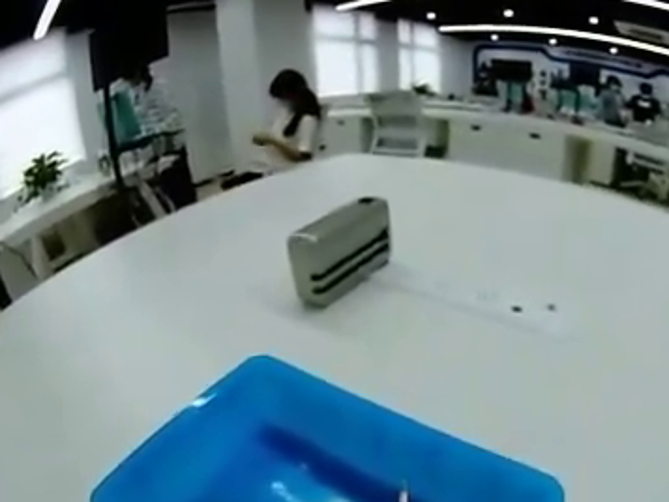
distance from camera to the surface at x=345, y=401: 6.7 in.
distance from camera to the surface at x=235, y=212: 26.7 in.
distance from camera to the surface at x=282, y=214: 24.3 in.
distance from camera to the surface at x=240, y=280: 16.6 in.
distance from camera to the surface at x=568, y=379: 8.9 in.
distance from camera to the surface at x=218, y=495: 7.0 in.
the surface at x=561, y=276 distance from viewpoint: 14.1 in.
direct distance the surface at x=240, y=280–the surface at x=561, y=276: 13.2 in.
